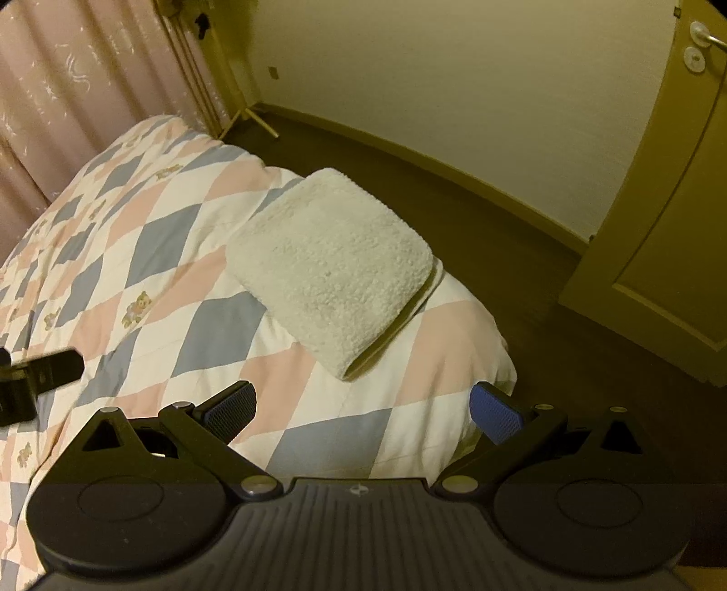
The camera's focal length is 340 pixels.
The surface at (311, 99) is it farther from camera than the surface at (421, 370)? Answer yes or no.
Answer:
Yes.
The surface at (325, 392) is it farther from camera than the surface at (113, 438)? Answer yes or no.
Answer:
Yes.
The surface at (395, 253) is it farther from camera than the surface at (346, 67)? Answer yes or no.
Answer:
No.
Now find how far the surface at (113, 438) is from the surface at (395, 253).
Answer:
Approximately 42.6 centimeters.
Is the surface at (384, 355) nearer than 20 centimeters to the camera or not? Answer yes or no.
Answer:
No.
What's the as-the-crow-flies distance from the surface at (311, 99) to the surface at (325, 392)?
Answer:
I get 178.7 centimeters.
